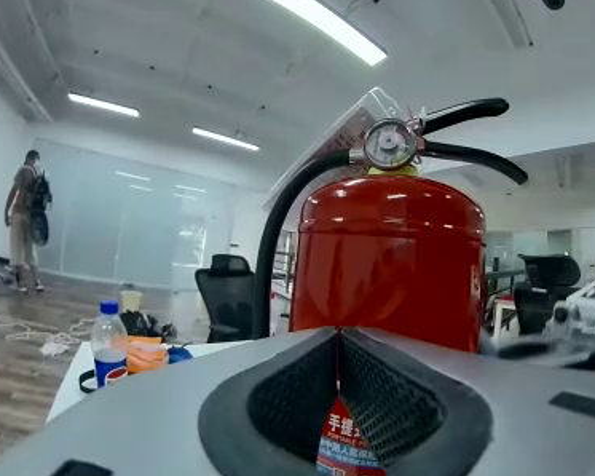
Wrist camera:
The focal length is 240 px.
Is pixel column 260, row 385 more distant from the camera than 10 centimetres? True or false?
False.
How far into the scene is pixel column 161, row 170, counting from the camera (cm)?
About 458.0 centimetres.
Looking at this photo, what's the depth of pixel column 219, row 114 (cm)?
About 443.9 centimetres.
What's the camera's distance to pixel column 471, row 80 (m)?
About 1.968 metres.
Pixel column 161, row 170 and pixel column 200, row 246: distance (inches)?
About 68.6 inches.
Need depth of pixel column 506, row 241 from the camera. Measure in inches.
About 145.5 inches.
